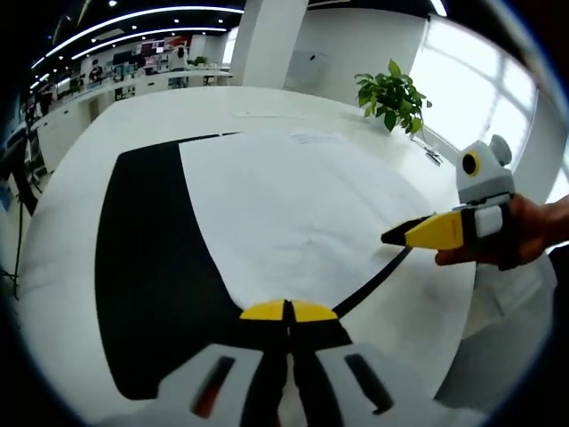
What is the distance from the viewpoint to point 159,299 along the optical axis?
0.099 m

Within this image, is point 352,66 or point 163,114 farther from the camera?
point 352,66

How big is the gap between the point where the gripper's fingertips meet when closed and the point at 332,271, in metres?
0.047

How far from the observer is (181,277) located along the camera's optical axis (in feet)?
0.381

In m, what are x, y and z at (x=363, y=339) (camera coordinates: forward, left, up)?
(0.111, -0.058, -0.096)

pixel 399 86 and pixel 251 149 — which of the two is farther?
pixel 399 86

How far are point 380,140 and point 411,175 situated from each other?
0.240m

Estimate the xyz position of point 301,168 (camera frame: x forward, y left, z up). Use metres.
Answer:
(0.251, -0.021, 0.062)

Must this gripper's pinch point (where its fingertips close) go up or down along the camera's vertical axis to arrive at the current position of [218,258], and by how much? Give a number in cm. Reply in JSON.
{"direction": "up", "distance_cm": 2.4}

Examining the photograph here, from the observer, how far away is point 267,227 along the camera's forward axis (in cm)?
16.6

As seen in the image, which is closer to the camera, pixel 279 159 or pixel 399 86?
pixel 279 159

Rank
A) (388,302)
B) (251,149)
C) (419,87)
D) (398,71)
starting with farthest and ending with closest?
(419,87)
(398,71)
(251,149)
(388,302)

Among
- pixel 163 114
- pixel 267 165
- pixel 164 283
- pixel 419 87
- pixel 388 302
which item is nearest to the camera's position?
pixel 164 283

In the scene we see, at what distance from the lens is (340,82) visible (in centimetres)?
230.6

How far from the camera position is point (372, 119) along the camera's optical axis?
75.2cm

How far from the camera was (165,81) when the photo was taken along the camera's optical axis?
4.331ft

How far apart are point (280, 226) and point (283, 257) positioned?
33mm

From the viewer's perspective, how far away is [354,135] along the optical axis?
19.90 inches

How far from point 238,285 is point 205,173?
14.3 centimetres

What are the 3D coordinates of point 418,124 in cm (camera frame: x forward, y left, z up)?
(69.1, -66.0, 44.5)

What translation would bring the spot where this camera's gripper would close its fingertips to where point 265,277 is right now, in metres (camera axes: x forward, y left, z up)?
(0.015, 0.019, 0.012)

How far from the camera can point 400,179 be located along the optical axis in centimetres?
32.0

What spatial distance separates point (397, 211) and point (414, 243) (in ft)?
0.405

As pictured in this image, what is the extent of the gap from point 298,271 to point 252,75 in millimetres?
2920

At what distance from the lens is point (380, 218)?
209 millimetres

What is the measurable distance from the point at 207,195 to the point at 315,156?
183mm

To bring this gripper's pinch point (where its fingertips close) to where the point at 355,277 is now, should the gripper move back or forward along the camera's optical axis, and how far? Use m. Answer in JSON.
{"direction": "forward", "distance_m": 0.029}
